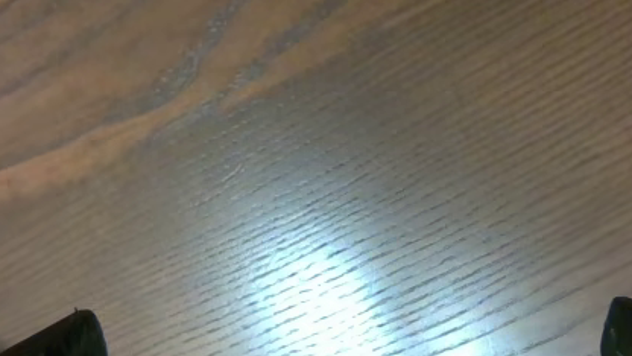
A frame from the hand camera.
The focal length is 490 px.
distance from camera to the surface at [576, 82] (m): 0.20
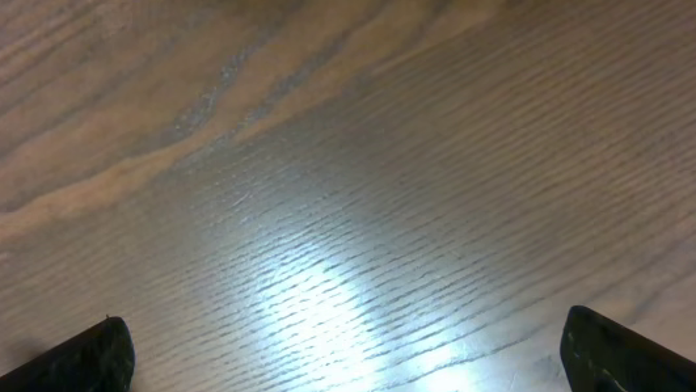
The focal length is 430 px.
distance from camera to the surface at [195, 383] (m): 0.24
